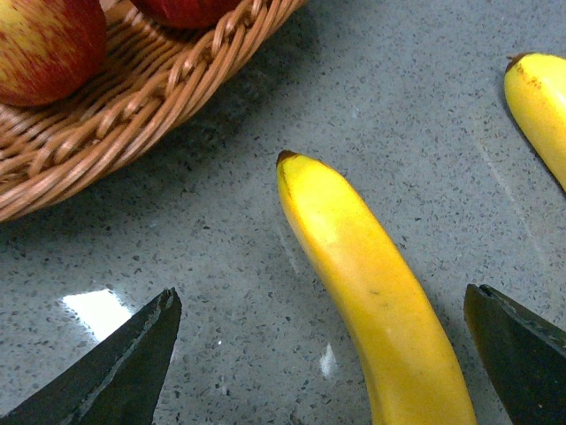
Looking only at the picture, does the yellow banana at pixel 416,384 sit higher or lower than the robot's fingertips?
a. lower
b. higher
a
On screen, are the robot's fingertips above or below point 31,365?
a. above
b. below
a
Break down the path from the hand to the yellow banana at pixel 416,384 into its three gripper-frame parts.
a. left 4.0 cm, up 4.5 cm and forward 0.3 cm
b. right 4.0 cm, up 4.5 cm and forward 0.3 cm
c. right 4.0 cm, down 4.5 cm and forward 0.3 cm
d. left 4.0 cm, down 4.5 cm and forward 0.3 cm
c
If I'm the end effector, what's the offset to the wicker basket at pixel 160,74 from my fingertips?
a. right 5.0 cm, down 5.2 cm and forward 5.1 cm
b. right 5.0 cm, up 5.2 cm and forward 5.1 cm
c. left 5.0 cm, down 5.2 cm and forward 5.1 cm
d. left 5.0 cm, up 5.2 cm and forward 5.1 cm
d
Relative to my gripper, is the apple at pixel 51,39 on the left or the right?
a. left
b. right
a
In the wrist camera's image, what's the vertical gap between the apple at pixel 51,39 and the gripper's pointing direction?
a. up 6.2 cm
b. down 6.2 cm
a
